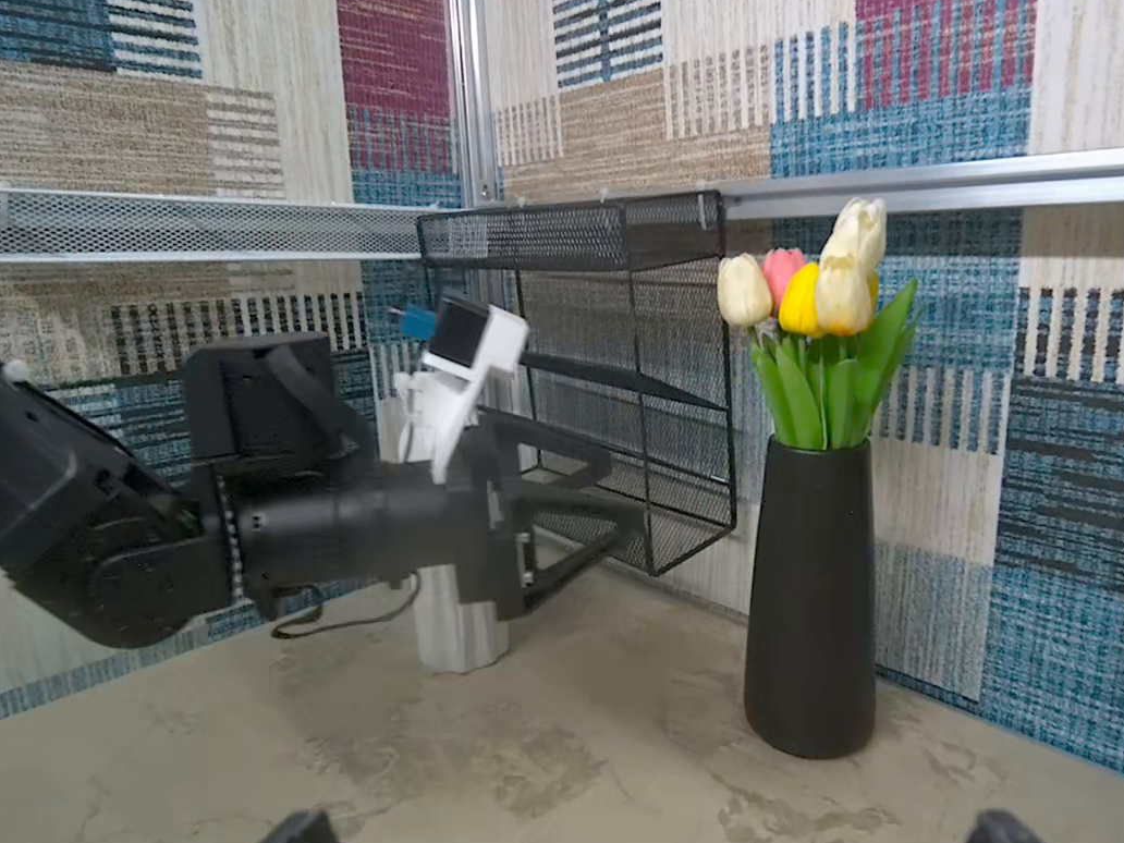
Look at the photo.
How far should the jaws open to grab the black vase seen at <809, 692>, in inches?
3 in
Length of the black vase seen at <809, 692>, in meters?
0.21 m
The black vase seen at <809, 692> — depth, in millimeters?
520 mm
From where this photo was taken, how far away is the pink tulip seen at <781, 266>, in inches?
19 in
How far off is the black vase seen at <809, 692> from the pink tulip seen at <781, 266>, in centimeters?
28 cm
